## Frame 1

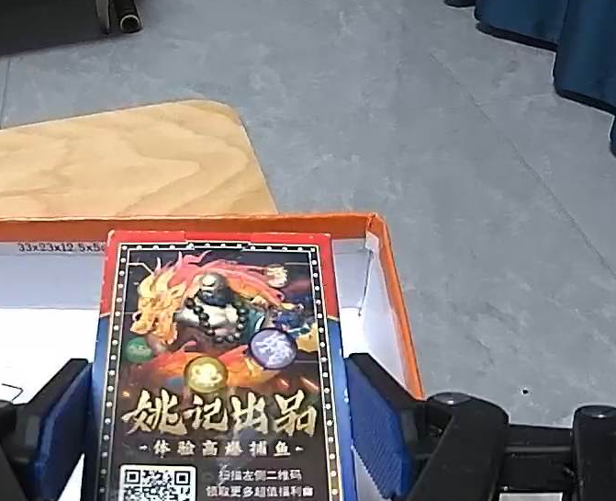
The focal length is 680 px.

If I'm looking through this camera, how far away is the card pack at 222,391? Roughly 131 mm.
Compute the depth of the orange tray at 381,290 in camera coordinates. About 238 mm.
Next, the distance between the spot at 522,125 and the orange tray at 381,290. Around 939 mm, point to point.
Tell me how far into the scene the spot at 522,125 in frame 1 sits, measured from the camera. Around 1088 mm.
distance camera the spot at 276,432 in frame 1 About 127 mm.
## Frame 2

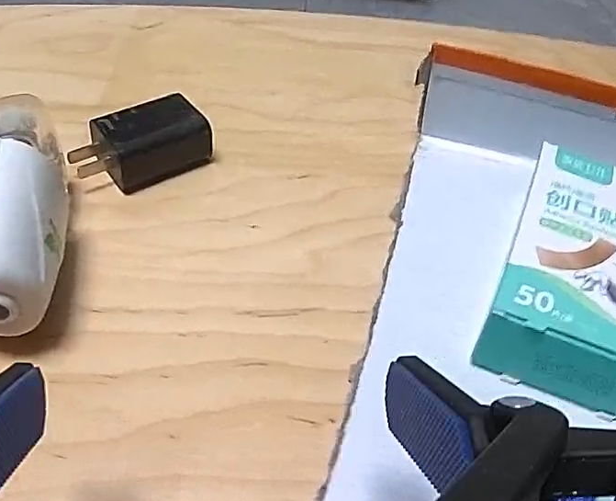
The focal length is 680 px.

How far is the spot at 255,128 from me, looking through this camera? Roughly 328 mm.
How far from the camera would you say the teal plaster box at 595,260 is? Its depth is about 229 mm.
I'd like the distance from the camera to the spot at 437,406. I'd estimate 110 mm.
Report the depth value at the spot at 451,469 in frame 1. It's 79 mm away.
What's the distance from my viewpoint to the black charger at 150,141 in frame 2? 285 mm or so.
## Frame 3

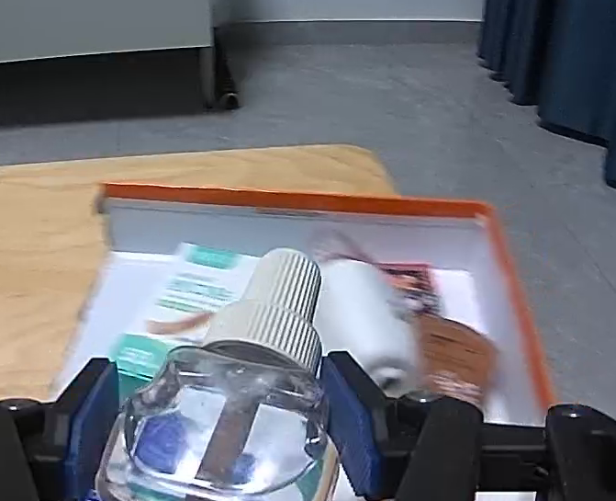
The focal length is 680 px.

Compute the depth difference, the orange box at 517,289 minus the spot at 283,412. Close to 218 mm.
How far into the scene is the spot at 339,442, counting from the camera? Its depth is about 116 mm.
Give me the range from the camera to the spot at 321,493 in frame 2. Its depth is about 200 mm.
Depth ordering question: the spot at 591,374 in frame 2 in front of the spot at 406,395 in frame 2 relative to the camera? No.
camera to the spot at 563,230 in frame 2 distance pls About 238 mm from the camera.
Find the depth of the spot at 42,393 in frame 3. That's 323 mm.
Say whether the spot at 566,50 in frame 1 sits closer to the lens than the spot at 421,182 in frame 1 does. No.
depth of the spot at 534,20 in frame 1 It's roughly 1264 mm from the lens.
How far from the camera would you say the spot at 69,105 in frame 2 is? Approximately 335 mm.
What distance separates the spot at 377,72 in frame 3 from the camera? About 1700 mm.
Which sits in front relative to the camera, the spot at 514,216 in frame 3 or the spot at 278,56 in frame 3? The spot at 514,216 in frame 3 is the nearer one.
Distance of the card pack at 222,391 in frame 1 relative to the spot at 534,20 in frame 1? About 1318 mm apart.
